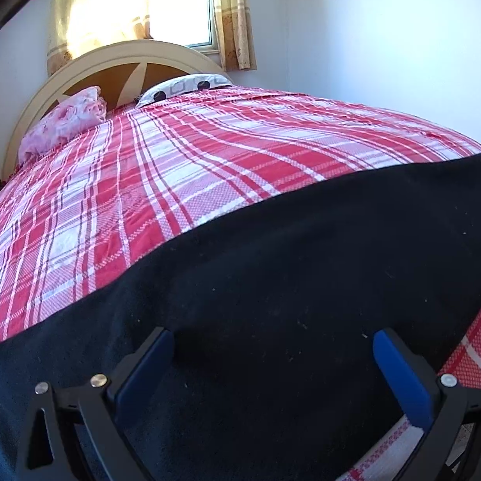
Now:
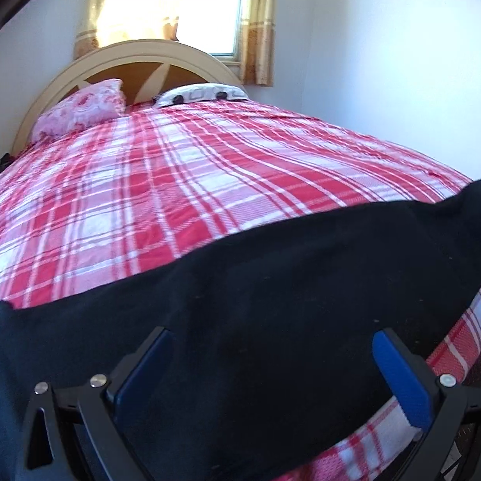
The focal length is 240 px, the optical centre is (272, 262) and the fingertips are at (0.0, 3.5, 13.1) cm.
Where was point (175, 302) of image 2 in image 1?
[117, 326]
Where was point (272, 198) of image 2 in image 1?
[234, 183]
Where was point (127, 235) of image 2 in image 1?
[89, 249]
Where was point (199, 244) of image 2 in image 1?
[150, 251]
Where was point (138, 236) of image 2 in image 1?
[98, 249]
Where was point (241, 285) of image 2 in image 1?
[186, 297]
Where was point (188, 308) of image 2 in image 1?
[130, 331]
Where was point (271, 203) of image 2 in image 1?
[233, 189]
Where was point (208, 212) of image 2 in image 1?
[164, 211]
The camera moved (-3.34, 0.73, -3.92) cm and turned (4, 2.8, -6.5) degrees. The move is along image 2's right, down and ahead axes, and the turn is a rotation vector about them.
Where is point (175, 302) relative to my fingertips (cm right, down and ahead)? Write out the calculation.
Match in image 1: (117, 326)
Lens distortion: too large to triangulate
Depth ≈ 14.3 cm
Right of the camera ≈ -6.2 cm
Down from the camera ≈ 2.5 cm
From the fingertips = (right, down, depth) − fingertips = (-6.2, 2.5, 14.3) − (0.0, 3.5, 13.1) = (-6.2, -1.0, 1.2) cm
Between the fingers? no
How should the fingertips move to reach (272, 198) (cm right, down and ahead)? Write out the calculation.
Match in image 1: (234, 183)
Lens distortion: small
Without the rotation = (234, 183) rotated by (-4, -2.8, 6.5) degrees = (231, 196)
Disparity in x = 231 − 272 = -41 px
Pixels from centre = 231 − 272 = -41 px
Depth = (focal length × move right − pixels from centre × move ahead) / disparity = (240 × (-3.34) − (-41) × (-3.92)) / (-41) = (-801.6 − 160.72) / (-41) = -962.32 / (-41) = 23.5 cm
Right of the camera = (x − centre x) × depth / focal length = (272 − 272) × 23.5 / 240 = 0.0 cm
Down from the camera = (y − centre y) × depth / focal length = (198 − 262) × 23.5 / 240 = -6.3 cm
From the fingertips = (right, down, depth) − fingertips = (0.0, -6.3, 23.5) − (0.0, 3.5, 13.1) = (0.0, -9.8, 10.4) cm
Between the fingers? no
